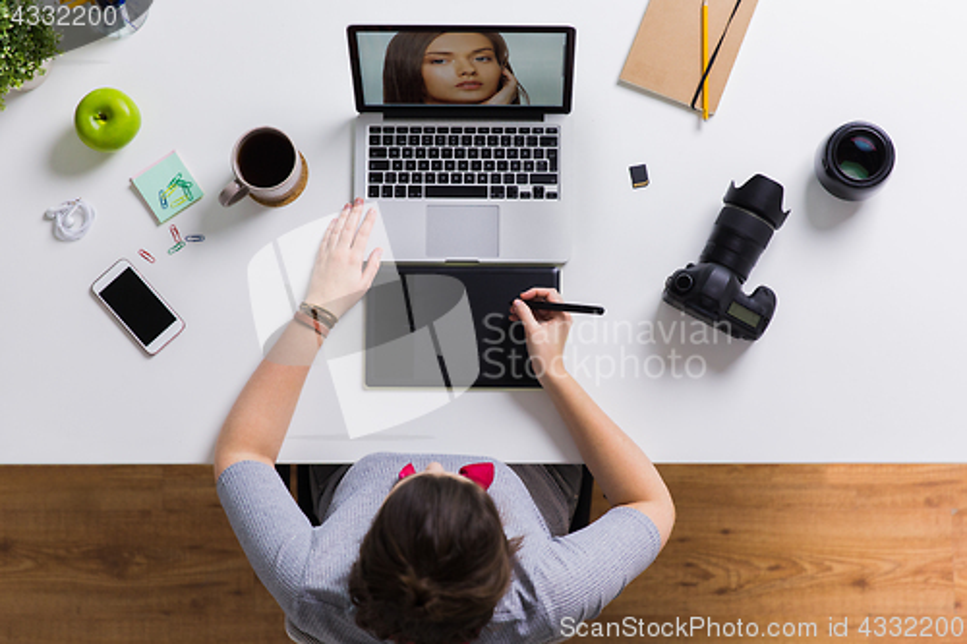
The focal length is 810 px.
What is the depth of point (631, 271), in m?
1.207
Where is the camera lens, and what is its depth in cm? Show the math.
Pixel: (745, 225)
Edges: (722, 265), (770, 180)
Apparent span = √((770 − 722)² + (265 − 180)²) = 98 px
Real span ≈ 13.8 cm
Depth = focal length × real span ÷ apparent span = 810 × 13.8 ÷ 98 = 114.1 cm
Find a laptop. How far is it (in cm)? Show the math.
Pixel: (465, 140)
Edges: (422, 26), (513, 262)
Apparent span = √((513 − 422)² + (262 − 26)²) = 253 px
Real span ≈ 37.1 cm
Depth = focal length × real span ÷ apparent span = 810 × 37.1 ÷ 253 = 118.8 cm
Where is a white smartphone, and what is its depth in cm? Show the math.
Pixel: (138, 306)
Edges: (107, 271), (169, 341)
Apparent span = √((169 − 107)² + (341 − 271)²) = 94 px
Real span ≈ 13.6 cm
Depth = focal length × real span ÷ apparent span = 810 × 13.6 ÷ 94 = 117.2 cm
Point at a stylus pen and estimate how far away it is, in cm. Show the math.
Pixel: (565, 308)
Edges: (525, 302), (602, 310)
Apparent span = √((602 − 525)² + (310 − 302)²) = 77 px
Real span ≈ 11.1 cm
Depth = focal length × real span ÷ apparent span = 810 × 11.1 ÷ 77 = 116.8 cm
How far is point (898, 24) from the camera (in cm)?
122.1
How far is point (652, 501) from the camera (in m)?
1.144
